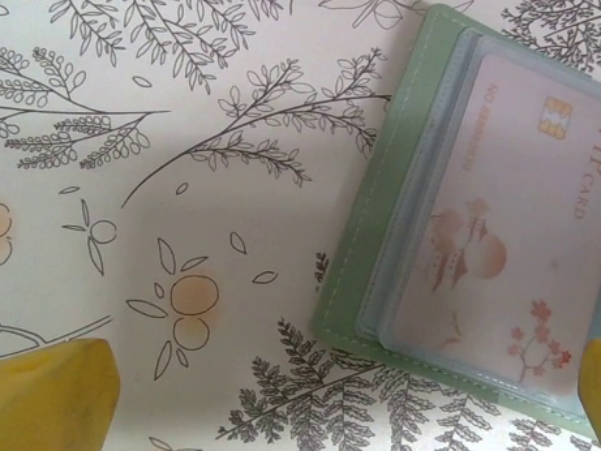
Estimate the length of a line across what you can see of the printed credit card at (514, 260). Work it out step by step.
Real span ≈ 8.8 cm
Edges: (475, 369), (577, 91)
Span in the image = √((577 − 475)² + (369 − 91)²) = 296 px
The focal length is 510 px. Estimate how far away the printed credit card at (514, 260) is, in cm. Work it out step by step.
Distance = focal length × real span / span in the image = 510 × 8.8 / 296 = 15.2 cm
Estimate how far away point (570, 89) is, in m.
0.156
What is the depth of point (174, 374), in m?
0.135
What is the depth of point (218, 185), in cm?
14.5
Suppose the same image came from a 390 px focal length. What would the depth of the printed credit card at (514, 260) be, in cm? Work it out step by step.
Distance = focal length × real span / span in the image = 390 × 8.8 / 296 = 11.6 cm
